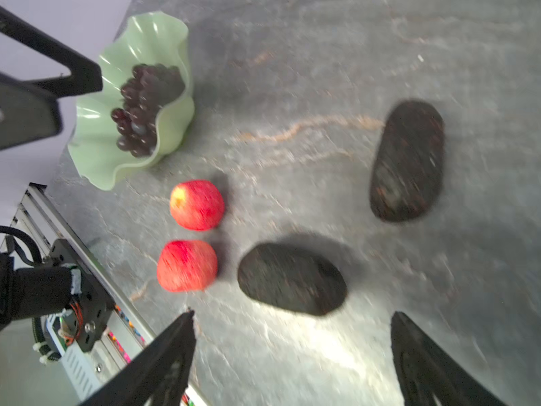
Q1. Tell me how far into the scene pixel 205,61 sits, measured from the camera.
A1. Close to 343 mm.

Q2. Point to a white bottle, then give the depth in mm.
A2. No white bottle in view, so I can't say.

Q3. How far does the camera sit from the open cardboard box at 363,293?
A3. I can't see the open cardboard box here.

Q4. So how far away from us is pixel 373,147 in this picture?
A4. 200 mm, roughly.

